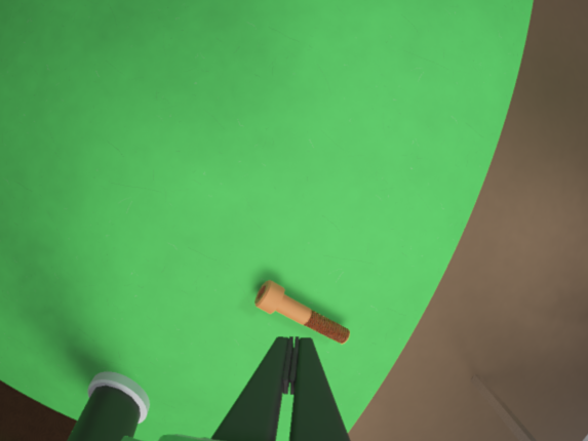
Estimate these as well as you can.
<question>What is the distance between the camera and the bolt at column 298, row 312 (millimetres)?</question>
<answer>Approximately 321 millimetres</answer>
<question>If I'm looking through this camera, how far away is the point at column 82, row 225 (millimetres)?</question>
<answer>Approximately 298 millimetres</answer>
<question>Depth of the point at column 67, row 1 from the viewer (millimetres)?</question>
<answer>Approximately 234 millimetres</answer>
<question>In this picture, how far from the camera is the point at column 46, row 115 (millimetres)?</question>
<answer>Approximately 264 millimetres</answer>
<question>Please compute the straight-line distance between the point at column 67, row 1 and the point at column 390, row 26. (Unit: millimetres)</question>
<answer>Approximately 360 millimetres</answer>
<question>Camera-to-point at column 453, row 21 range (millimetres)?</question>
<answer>Approximately 284 millimetres</answer>
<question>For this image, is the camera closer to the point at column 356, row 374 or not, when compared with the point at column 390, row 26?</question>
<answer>No</answer>
